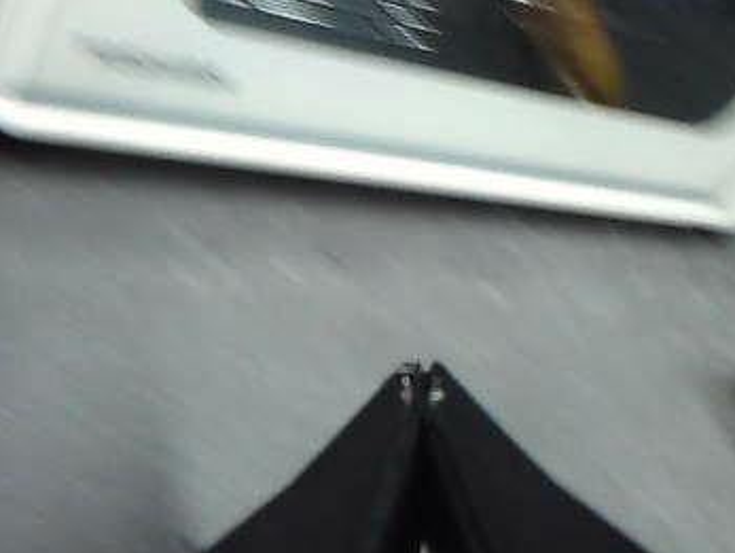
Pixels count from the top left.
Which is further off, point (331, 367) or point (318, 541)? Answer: point (331, 367)
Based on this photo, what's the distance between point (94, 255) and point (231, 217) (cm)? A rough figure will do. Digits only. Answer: 5
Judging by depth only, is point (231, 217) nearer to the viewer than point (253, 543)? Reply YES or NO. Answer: NO
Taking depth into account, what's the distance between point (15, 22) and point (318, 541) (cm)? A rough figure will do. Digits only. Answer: 19
